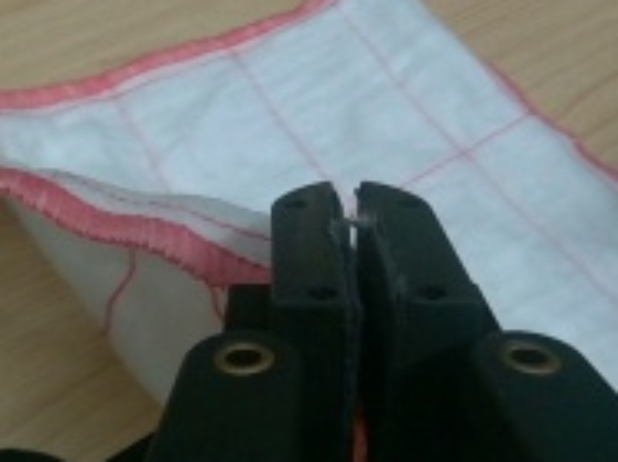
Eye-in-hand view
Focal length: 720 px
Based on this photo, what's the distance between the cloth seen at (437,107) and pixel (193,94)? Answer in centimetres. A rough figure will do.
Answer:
9 centimetres
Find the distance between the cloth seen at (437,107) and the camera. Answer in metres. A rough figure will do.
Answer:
0.25 metres
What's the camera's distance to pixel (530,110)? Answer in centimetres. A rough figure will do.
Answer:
27 centimetres
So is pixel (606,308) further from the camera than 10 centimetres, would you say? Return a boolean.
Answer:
True
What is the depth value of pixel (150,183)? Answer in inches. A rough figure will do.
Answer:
9 inches
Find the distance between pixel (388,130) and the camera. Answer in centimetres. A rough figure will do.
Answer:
25 centimetres
